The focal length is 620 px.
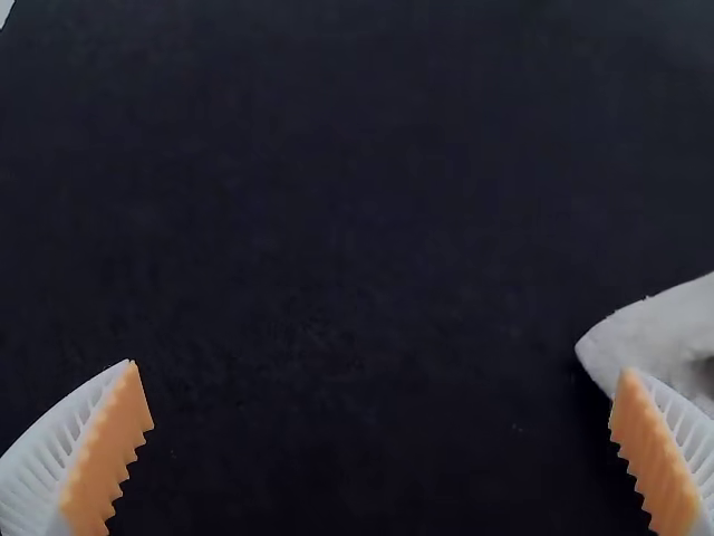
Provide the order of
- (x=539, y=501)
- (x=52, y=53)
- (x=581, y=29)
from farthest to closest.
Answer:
1. (x=581, y=29)
2. (x=52, y=53)
3. (x=539, y=501)

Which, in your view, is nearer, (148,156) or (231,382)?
(231,382)

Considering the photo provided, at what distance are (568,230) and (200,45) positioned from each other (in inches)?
9.69

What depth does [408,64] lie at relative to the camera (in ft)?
1.222

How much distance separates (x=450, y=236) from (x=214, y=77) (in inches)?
6.51

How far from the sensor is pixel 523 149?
13.44 inches

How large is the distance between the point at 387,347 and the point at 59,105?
0.750ft

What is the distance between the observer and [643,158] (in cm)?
37.1

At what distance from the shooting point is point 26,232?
235 mm

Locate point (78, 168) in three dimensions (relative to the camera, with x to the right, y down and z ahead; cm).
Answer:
(-15.1, -5.5, 26.4)

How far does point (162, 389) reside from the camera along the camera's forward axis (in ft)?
0.686

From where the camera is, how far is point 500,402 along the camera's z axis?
236 millimetres

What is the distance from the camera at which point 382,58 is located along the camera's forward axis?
37.0 cm

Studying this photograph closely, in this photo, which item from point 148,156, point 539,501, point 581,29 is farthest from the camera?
point 581,29

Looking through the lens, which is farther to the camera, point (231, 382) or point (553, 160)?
point (553, 160)

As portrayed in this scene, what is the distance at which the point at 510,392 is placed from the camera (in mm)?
240

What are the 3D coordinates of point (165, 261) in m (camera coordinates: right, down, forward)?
(-0.091, -0.007, 0.243)

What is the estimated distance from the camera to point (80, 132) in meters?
0.279

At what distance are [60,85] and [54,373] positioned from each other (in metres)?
0.193

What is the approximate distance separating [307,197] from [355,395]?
0.334ft

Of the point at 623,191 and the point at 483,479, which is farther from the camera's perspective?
the point at 623,191

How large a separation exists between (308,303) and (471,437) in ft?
0.273

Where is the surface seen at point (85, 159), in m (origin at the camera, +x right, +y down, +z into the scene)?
(-0.150, -0.060, 0.269)
